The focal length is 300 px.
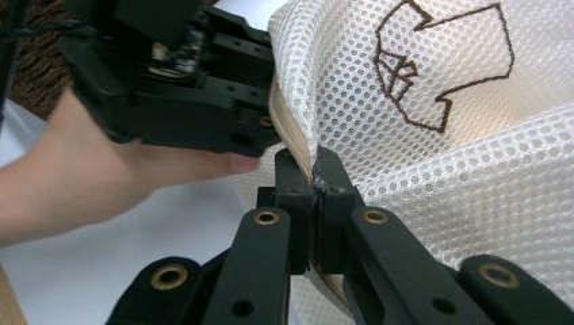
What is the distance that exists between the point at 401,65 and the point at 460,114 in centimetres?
5.1

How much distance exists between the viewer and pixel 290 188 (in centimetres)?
8.2

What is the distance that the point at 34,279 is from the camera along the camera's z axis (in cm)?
23.6

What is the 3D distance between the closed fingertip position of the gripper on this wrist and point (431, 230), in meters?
0.060

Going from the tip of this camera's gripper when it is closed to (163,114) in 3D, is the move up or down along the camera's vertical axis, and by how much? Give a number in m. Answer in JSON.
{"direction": "up", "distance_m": 0.025}

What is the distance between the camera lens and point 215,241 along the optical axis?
210mm

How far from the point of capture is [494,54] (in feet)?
0.596

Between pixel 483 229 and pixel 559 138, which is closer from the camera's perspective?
pixel 559 138

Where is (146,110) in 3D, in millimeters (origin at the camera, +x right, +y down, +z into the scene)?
(-52, -19, 109)

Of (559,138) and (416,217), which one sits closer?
(559,138)

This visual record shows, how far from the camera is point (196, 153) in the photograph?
144mm

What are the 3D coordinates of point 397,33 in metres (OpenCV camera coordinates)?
(0.065, -0.075, 0.171)

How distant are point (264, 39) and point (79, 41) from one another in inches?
3.31

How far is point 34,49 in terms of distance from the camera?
0.251 m

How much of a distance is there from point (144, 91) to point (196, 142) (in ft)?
0.101

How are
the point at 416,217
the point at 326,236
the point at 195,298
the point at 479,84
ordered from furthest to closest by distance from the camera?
the point at 479,84 > the point at 416,217 > the point at 326,236 > the point at 195,298

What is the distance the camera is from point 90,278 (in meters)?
0.224

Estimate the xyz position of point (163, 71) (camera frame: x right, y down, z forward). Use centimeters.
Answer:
(-4.6, -3.4, 11.0)

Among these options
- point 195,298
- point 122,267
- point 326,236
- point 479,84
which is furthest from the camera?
point 122,267

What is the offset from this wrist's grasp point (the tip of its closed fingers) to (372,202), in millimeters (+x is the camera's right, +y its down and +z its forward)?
(28, 11, 14)

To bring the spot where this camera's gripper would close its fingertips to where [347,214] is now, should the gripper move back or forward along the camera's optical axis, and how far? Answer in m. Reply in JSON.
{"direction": "back", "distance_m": 0.033}

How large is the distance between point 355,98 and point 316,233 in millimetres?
104

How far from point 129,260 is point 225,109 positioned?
17.0 centimetres

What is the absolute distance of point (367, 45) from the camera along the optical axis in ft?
0.551

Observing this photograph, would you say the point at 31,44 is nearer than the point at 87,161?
No

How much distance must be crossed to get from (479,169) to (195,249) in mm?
181

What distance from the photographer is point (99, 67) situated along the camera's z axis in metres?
0.102
